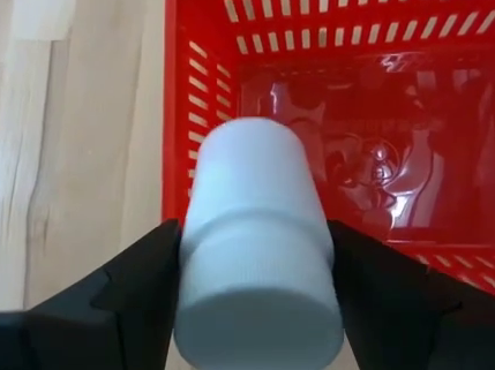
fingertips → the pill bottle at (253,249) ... 3.4 centimetres
